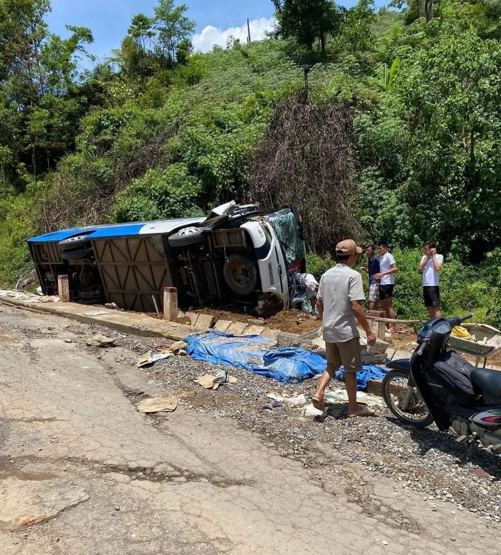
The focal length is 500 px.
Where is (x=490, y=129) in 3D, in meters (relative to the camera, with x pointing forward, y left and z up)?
(11.67, -5.66, 3.49)

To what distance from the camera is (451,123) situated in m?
11.9

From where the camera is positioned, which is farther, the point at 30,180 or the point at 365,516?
the point at 30,180

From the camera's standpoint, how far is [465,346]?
500cm

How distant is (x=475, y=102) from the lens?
11453 mm

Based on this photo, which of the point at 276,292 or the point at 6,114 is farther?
the point at 6,114

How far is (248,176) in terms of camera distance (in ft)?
52.8

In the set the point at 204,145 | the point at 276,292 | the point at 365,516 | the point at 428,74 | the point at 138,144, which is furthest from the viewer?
the point at 138,144

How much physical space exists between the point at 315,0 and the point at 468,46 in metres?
17.5

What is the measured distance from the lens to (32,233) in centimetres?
2173

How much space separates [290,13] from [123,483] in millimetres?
29548

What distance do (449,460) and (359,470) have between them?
2.56ft

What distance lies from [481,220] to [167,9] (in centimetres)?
3162

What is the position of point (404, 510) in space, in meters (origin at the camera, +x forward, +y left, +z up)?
(3.54, -1.10, -1.67)

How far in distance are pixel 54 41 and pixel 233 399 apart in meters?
31.9

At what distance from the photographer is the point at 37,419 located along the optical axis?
17.4 feet

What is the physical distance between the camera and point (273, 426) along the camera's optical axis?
16.1ft

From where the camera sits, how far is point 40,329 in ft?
33.6

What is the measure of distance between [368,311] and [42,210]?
59.3 feet

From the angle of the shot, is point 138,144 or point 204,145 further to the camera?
point 138,144

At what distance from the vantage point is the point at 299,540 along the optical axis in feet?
10.5

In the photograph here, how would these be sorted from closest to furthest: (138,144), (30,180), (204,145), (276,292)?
(276,292)
(204,145)
(138,144)
(30,180)

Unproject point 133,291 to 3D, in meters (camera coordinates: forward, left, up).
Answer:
(12.21, 2.89, -0.35)
